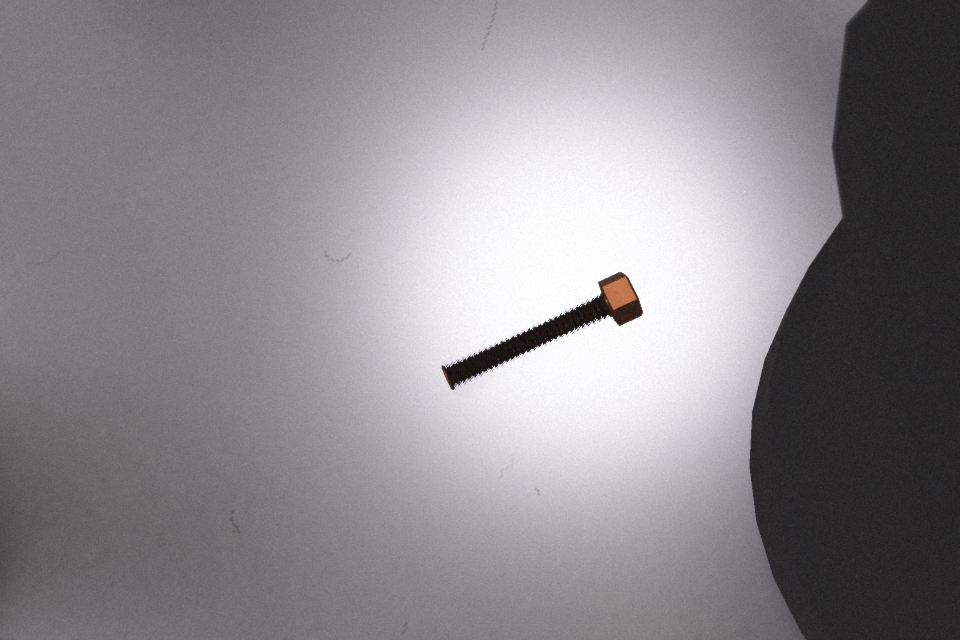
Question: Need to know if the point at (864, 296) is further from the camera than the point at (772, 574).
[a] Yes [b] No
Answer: [b]

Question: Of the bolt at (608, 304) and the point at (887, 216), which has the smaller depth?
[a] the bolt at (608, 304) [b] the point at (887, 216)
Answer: [b]

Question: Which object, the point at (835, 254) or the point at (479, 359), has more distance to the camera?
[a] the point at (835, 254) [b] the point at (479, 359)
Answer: [b]

